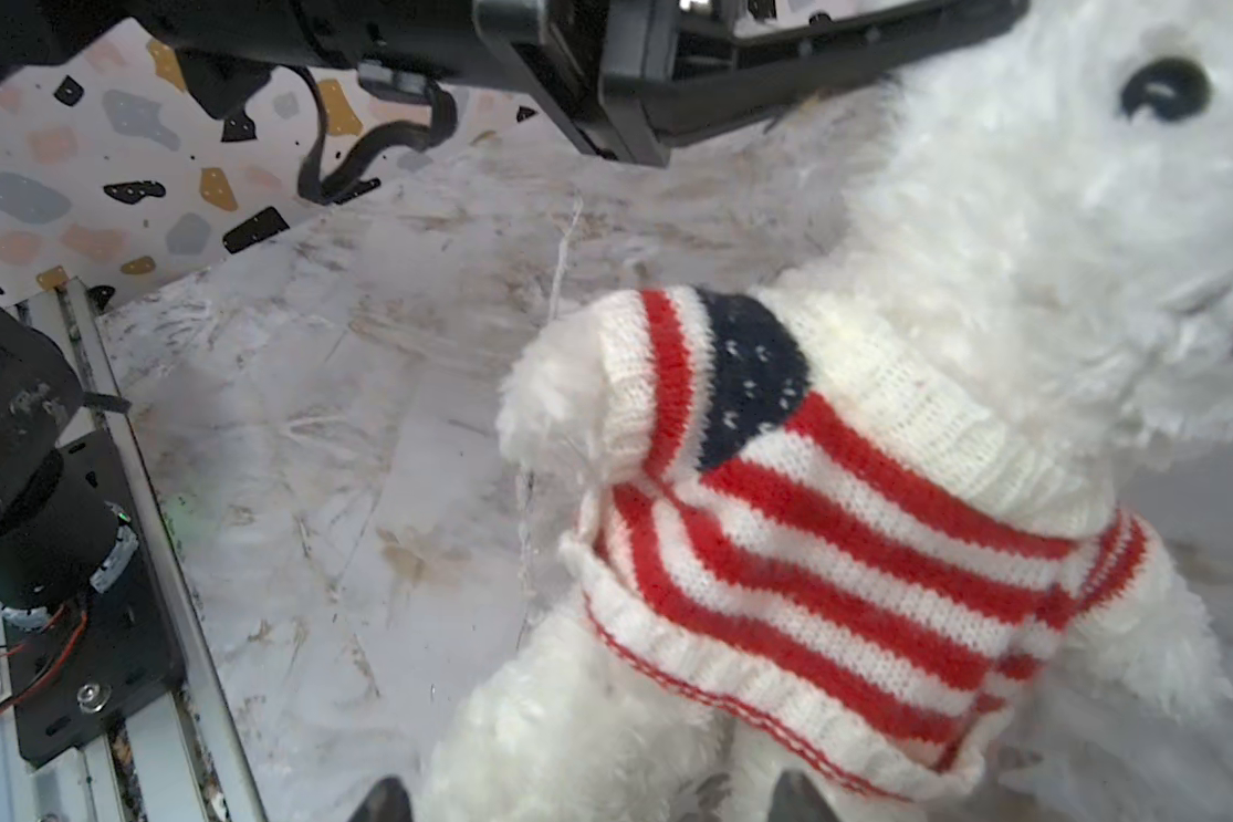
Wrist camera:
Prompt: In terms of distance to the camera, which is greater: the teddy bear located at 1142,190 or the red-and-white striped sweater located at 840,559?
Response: red-and-white striped sweater

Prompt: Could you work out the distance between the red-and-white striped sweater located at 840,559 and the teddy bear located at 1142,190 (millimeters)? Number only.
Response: 89

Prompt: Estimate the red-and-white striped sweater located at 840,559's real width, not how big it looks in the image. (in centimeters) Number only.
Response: 8.9

